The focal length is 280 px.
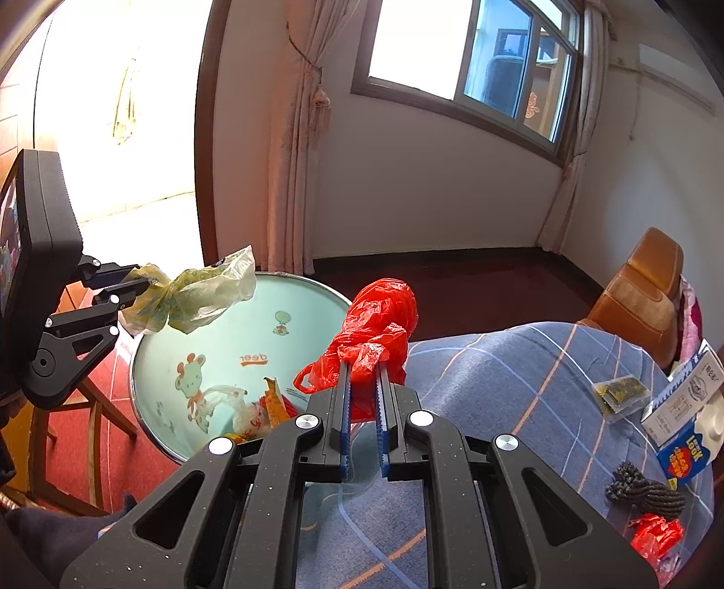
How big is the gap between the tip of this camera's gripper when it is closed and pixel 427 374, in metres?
0.143

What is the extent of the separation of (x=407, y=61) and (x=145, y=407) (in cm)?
136.4

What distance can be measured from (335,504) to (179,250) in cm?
171.0

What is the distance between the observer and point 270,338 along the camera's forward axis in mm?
338

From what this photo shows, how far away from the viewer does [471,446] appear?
70mm

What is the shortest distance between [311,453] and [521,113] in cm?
195.3

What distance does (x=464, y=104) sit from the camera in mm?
1087

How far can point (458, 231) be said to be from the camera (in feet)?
5.107

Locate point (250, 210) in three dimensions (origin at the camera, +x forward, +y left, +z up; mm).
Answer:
(964, 407, 328)

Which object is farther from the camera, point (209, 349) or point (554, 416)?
point (209, 349)

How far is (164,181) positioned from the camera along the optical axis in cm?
191.9

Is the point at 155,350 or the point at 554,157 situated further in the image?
the point at 554,157

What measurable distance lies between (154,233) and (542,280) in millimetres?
2877

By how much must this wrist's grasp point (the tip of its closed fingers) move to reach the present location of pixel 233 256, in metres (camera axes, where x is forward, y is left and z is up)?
(0.094, 0.109, 0.072)

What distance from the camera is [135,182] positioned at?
1.750 meters

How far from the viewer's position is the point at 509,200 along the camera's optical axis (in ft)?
5.129

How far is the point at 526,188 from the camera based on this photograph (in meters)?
1.563

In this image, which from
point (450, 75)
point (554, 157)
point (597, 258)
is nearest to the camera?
point (450, 75)

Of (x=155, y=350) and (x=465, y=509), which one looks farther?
(x=155, y=350)

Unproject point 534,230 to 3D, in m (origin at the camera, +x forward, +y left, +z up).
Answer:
(1.900, -1.433, 0.545)

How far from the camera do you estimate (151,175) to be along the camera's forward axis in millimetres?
1804

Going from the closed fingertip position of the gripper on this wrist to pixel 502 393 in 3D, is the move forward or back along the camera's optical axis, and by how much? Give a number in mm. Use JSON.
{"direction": "forward", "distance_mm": 68}

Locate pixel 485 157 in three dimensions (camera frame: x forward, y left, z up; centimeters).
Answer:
(128.4, -70.0, 76.9)

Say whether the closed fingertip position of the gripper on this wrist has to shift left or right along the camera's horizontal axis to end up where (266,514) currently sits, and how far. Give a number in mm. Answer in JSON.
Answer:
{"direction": "left", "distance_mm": 20}

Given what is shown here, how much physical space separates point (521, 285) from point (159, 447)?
1994 millimetres

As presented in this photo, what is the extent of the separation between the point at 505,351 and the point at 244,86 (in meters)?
1.002

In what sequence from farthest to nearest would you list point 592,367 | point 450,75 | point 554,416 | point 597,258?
point 597,258
point 450,75
point 592,367
point 554,416
